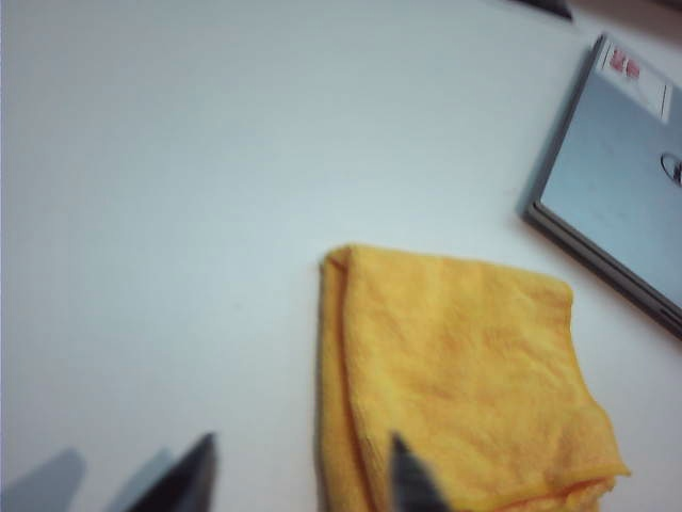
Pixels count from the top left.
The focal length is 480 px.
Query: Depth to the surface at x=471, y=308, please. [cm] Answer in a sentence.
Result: From where the picture was taken, the surface at x=471, y=308 is about 27 cm away.
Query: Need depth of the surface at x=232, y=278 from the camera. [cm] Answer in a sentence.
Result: The surface at x=232, y=278 has a depth from the camera of 24 cm.
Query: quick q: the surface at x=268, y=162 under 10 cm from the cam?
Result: nope
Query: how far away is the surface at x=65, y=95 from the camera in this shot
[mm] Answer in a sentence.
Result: Relative to the camera, the surface at x=65, y=95 sits at a depth of 258 mm.
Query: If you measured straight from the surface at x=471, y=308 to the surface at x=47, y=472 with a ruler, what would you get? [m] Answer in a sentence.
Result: From the surface at x=471, y=308 to the surface at x=47, y=472 it is 0.21 m.
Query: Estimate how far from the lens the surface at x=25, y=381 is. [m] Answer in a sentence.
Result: Relative to the camera, the surface at x=25, y=381 sits at a depth of 0.19 m.
